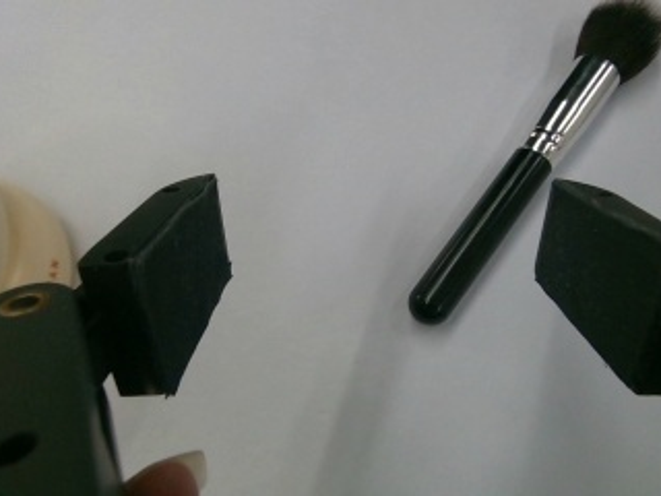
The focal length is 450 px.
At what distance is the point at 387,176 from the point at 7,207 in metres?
0.15

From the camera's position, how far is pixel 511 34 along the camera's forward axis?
0.699 feet

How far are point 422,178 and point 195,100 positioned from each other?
12.5cm

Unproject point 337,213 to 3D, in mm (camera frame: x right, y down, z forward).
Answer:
(4, -15, 197)

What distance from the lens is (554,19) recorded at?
0.692ft

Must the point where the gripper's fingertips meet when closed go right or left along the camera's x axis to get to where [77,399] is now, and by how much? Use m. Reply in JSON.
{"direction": "left", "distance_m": 0.042}

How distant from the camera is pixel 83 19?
0.27 m

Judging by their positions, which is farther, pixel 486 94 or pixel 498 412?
pixel 486 94

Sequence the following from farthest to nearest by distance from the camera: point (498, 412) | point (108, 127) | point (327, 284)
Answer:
point (108, 127) → point (327, 284) → point (498, 412)

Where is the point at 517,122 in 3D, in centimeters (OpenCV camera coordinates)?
(8.4, -5.6, 19.6)

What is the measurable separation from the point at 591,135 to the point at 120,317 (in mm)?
195

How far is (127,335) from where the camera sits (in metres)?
0.08

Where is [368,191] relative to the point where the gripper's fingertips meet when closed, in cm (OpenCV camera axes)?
(0.6, -2.1, 9.1)

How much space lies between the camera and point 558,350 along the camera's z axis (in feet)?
0.53

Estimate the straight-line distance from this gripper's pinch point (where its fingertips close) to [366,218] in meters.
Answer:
0.09

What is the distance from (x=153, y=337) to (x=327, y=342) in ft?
0.35

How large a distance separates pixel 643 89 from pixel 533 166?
0.242 feet

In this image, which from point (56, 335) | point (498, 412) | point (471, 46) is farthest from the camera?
point (471, 46)

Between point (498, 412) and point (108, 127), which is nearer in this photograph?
point (498, 412)

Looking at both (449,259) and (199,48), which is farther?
(199,48)

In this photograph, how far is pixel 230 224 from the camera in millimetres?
206

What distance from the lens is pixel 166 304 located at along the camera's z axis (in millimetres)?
83

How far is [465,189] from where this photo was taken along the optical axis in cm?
19.0

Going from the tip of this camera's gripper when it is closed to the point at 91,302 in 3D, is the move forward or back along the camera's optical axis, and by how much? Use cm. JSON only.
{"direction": "back", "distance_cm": 3.1}

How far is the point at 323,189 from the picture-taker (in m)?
0.20

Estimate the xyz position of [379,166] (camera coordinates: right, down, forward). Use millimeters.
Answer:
(22, -37, 202)

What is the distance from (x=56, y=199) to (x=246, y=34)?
12.9 cm
